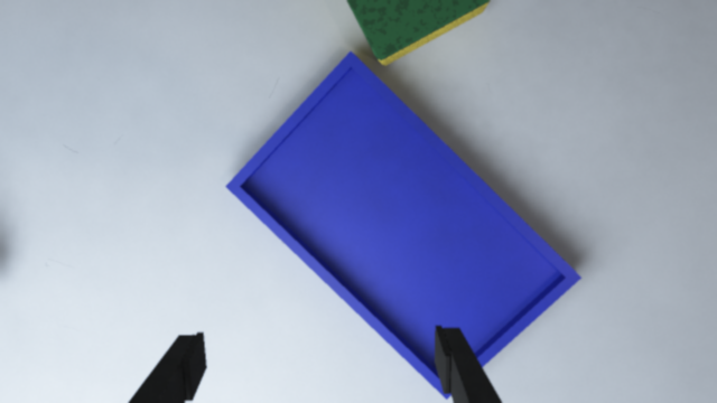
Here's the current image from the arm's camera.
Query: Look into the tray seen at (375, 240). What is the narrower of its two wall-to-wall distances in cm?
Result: 8.8
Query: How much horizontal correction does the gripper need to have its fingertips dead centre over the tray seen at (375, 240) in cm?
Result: 1.6
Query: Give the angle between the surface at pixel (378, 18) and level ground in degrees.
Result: 0
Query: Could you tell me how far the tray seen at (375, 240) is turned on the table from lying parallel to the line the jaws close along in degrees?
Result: 45
